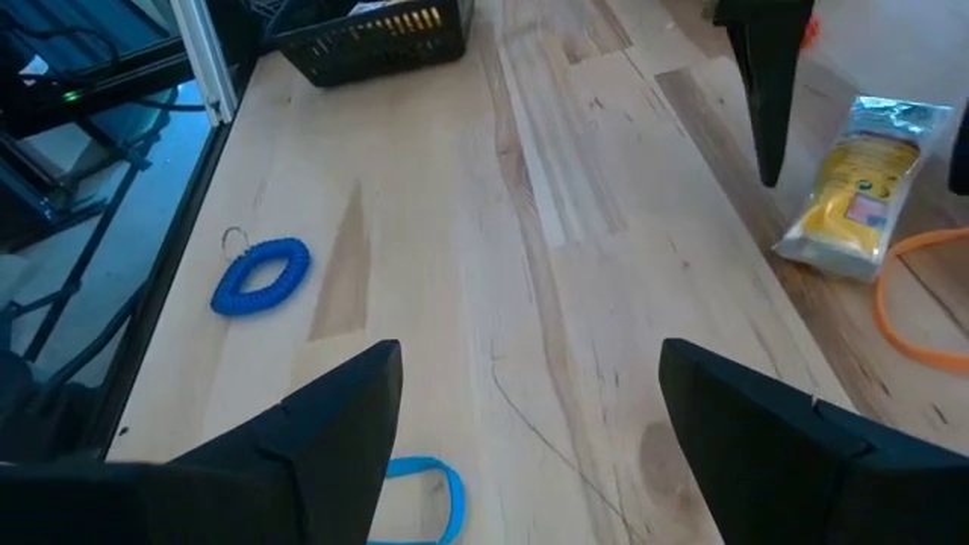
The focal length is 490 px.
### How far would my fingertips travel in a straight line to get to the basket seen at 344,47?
34 centimeters

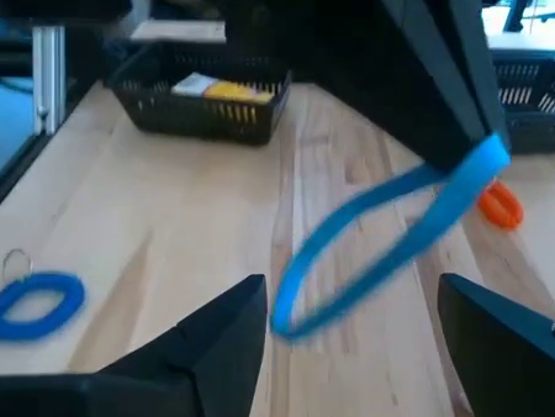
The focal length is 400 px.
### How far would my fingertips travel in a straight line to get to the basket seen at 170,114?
31 centimeters

